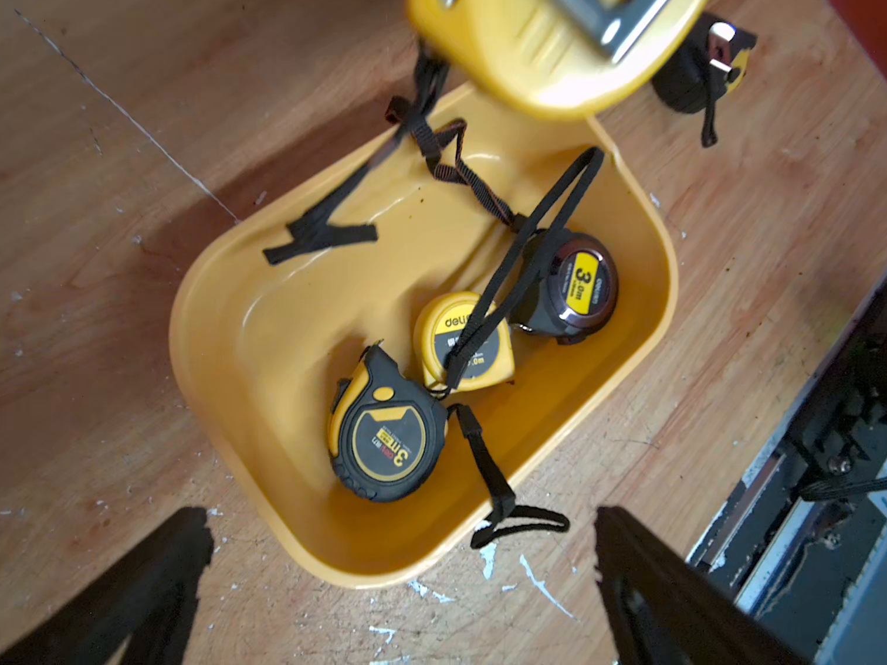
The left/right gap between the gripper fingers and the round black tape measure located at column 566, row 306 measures 0.105 meters right.
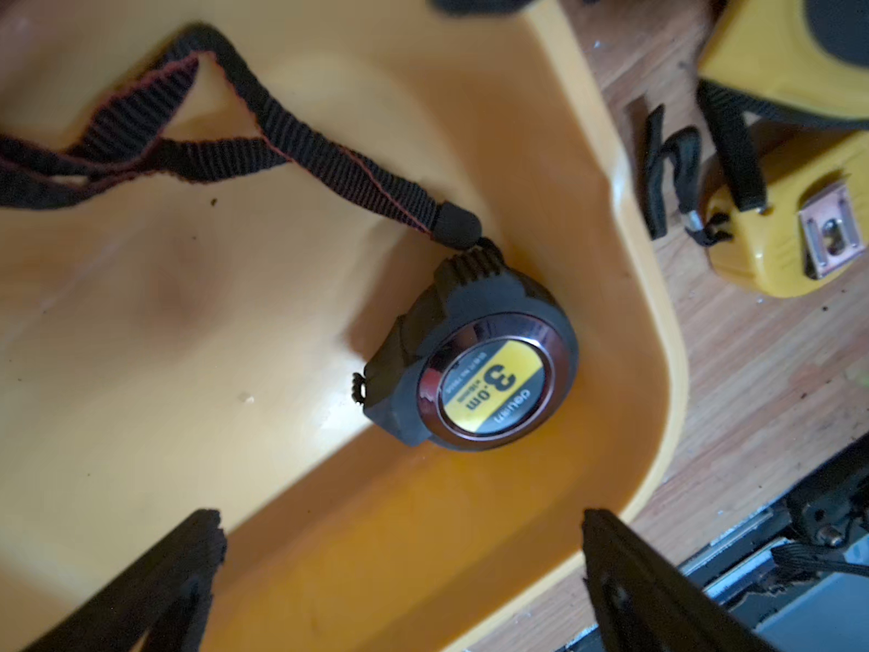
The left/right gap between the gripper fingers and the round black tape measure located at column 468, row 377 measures 0.024 meters right.
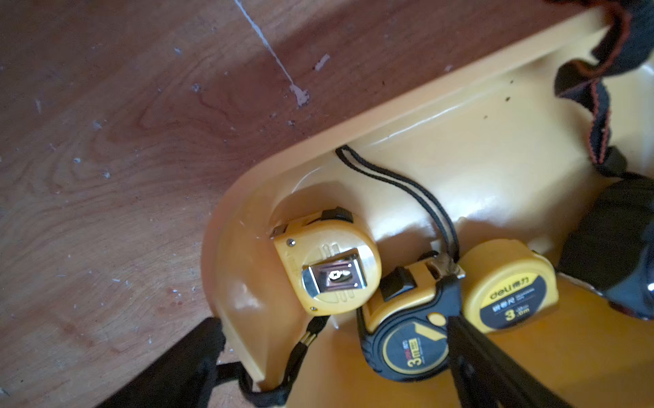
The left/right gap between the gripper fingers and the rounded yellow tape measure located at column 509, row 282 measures 0.099 meters right.
